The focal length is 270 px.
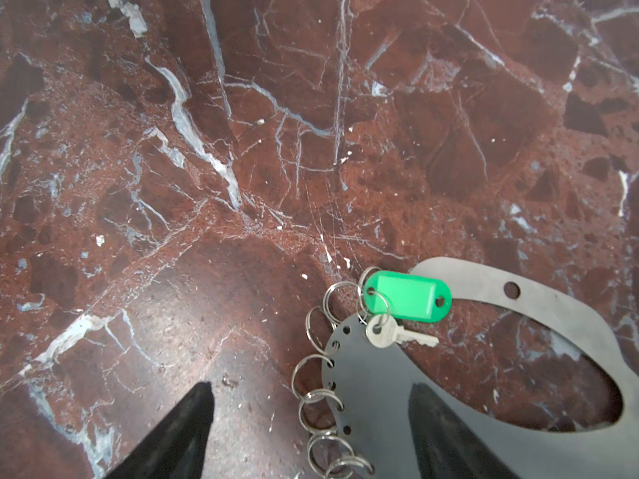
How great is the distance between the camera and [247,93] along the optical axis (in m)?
0.179

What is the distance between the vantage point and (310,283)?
0.153 meters

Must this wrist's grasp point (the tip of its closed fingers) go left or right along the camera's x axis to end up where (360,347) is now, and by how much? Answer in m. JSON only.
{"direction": "right", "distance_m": 0.027}

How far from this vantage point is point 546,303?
15.1cm

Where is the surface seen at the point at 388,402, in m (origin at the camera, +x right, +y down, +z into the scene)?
(0.034, 0.077, 0.137)

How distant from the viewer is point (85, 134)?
17.2cm

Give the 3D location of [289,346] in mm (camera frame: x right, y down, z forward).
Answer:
(-17, 55, 145)

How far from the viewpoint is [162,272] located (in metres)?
0.153

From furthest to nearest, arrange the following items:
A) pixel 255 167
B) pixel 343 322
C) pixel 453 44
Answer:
pixel 453 44 > pixel 255 167 > pixel 343 322

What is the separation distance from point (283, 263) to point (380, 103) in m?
0.115

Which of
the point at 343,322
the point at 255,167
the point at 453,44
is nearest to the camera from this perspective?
the point at 343,322

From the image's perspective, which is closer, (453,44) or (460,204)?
(460,204)

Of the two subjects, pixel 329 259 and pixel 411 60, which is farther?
pixel 411 60

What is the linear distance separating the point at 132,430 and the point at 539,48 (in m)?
0.327

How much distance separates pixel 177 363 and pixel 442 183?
18.0cm

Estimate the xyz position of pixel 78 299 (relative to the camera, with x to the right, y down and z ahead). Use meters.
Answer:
(-0.139, 0.033, 0.149)

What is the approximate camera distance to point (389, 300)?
0.142 meters

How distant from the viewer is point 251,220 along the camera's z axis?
16.0 centimetres

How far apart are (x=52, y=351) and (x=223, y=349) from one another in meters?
0.096

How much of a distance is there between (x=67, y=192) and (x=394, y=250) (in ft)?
0.671

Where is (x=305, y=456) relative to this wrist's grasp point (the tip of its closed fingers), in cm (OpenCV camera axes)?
(-0.2, 5.1, 4.0)

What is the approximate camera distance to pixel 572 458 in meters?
0.133

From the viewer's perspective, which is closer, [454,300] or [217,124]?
[454,300]

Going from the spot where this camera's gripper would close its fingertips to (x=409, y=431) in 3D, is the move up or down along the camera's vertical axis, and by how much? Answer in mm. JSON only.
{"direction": "down", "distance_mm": 37}

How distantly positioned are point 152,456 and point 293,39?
220 mm

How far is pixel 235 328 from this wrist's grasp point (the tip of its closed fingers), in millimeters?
67

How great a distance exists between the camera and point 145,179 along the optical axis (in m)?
0.165
